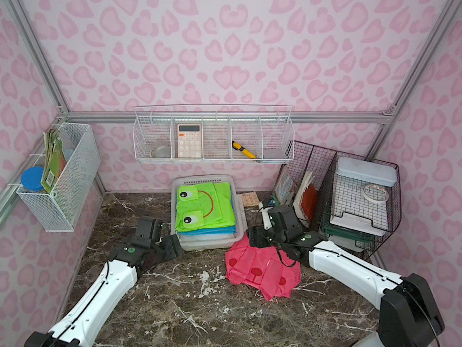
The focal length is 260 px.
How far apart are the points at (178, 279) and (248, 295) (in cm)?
25.5
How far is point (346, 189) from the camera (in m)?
0.948
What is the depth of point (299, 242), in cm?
63.4
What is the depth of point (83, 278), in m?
0.959
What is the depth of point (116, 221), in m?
1.128
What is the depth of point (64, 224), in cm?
79.6
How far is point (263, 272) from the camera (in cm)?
94.6
